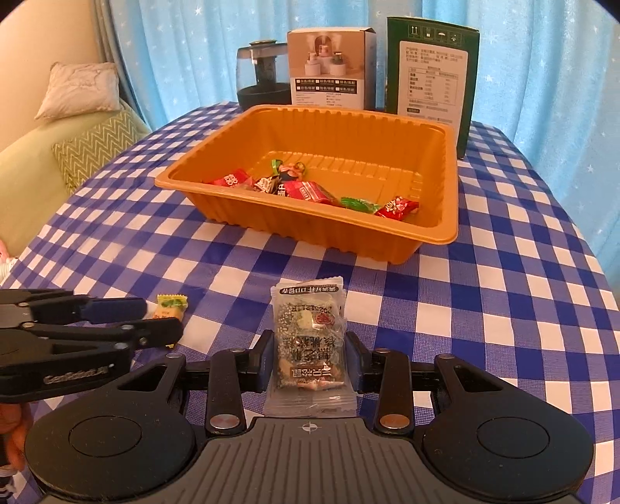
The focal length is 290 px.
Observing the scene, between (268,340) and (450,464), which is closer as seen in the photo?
(450,464)

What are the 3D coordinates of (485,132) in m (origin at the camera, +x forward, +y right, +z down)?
(0.480, 0.374, -0.287)

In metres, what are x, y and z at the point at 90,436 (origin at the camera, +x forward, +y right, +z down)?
(0.042, -0.047, 0.036)

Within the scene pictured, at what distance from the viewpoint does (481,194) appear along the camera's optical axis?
0.992 ft

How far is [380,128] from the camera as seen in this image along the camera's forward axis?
320 mm

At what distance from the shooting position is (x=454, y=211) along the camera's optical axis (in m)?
0.190

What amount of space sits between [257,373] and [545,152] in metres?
0.812

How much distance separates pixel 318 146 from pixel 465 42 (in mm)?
260

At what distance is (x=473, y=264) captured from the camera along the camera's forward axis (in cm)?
23.7

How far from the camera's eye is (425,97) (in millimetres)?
327

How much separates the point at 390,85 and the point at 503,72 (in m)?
0.380

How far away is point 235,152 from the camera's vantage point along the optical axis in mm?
340

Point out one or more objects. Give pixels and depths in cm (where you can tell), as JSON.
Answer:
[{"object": "orange tray", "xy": [438, 240], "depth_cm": 17.4}, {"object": "clear nut packet", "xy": [309, 341]}]

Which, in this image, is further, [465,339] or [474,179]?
[474,179]

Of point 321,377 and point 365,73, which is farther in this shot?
point 365,73

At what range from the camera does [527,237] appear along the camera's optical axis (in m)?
0.255

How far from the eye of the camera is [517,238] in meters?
0.256

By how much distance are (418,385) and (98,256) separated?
0.352m
